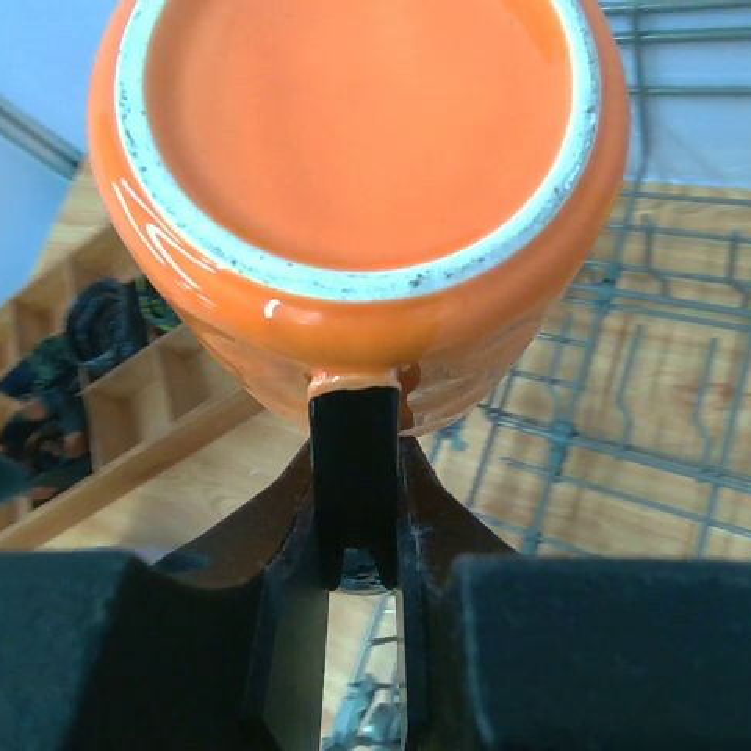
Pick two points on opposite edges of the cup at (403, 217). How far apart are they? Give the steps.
True size ≈ 6.9 cm
Endpoints: (111, 217), (606, 217)
Size in the image = 606 − 111 = 495 px
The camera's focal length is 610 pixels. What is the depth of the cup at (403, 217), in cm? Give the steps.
Distance = focal length × true size ÷ size in the image = 610 × 6.9 ÷ 495 = 8.5 cm
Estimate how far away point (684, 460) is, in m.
0.376
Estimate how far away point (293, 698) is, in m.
0.077
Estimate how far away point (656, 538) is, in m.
0.372
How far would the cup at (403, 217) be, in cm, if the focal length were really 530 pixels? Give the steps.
Distance = focal length × true size ÷ size in the image = 530 × 6.9 ÷ 495 = 7.4 cm
